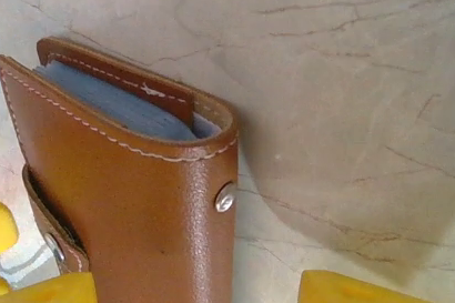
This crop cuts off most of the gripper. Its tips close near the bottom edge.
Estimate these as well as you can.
[request] Quick one: in the hand's frame, is the grey-blue inner pocket near (121, 105) up or down from the tool line, and how far?
[reply] up by 32 mm
[request] Quick one: in the hand's frame, is the card holder near (131, 178) up or down from the tool line, and how far?
[reply] up by 24 mm
[request] What distance along the pointing axis separates the jaws from the grey-blue inner pocket near (121, 105)?
[reply] 26 mm
[request] Should the end effector go left or right so it's aligned with the grey-blue inner pocket near (121, 105)?
[reply] left
[request] Must the jaws be moved left so they line up with the card holder near (131, 178)? (yes/no)
[reply] yes
